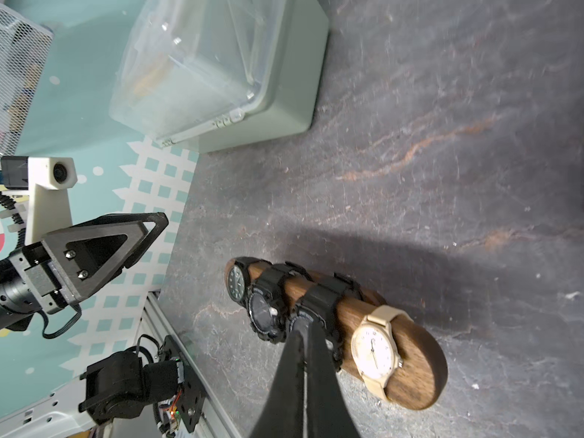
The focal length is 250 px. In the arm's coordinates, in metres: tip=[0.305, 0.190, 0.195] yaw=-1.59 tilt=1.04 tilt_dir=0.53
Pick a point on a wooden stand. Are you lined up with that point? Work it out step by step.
Wooden stand: at (417, 383)
Spot straight below the gripper: (404, 333)
Gap right in the image ~ 0.003 m
Gap up in the image ~ -0.027 m
Image right, in the arm's axes = (cos(yaw), sin(yaw)) = (cos(-1.59), sin(-1.59)) = (-0.019, -1.000)
Image up, in the arm's axes = (-sin(yaw), cos(yaw)) = (1.000, -0.019)
Move = gap right * image right + gap up * image up = 0.003 * (-0.019, -1.000) + (-0.027) * (1.000, -0.019) = (-0.027, -0.002) m
New position = tip + move = (0.305, 0.190) + (-0.027, -0.002) = (0.278, 0.188) m
Length of the move = sqrt((-0.027)**2 + (-0.002)**2) = 0.027 m
Lined up (within 0.02 m)? 0.027 >= 0.02, so no
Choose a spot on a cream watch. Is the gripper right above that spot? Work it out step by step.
Cream watch: at (375, 353)
Spot straight below the gripper: (404, 333)
Gap right in the image ~ -0.018 m
Gap up in the image ~ -0.012 m
Image right, in the arm's axes = (cos(yaw), sin(yaw)) = (cos(-1.59), sin(-1.59)) = (-0.019, -1.000)
Image up, in the arm's axes = (-sin(yaw), cos(yaw)) = (1.000, -0.019)
Move = gap right * image right + gap up * image up = -0.018 * (-0.019, -1.000) + (-0.012) * (1.000, -0.019) = (-0.012, 0.018) m
New position = tip + move = (0.305, 0.190) + (-0.012, 0.018) = (0.293, 0.208) m
Length of the move = sqrt((-0.012)**2 + 0.018**2) = 0.022 m
Lined up (within 0.02 m)? 0.022 >= 0.02, so no
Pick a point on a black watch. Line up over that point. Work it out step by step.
Black watch: at (238, 282)
Spot straight below the gripper: (404, 333)
Gap right in the image ~ -0.185 m
Gap up in the image ~ 0.040 m
Image right, in the arm's axes = (cos(yaw), sin(yaw)) = (cos(-1.59), sin(-1.59)) = (-0.019, -1.000)
Image up, in the arm's axes = (-sin(yaw), cos(yaw)) = (1.000, -0.019)
Move = gap right * image right + gap up * image up = -0.185 * (-0.019, -1.000) + 0.040 * (1.000, -0.019) = (0.044, 0.184) m
New position = tip + move = (0.305, 0.190) + (0.044, 0.184) = (0.349, 0.374) m
Length of the move = sqrt(0.044**2 + 0.184**2) = 0.189 m
Lined up before moving (within 0.02 m)? 0.189 >= 0.02, so no
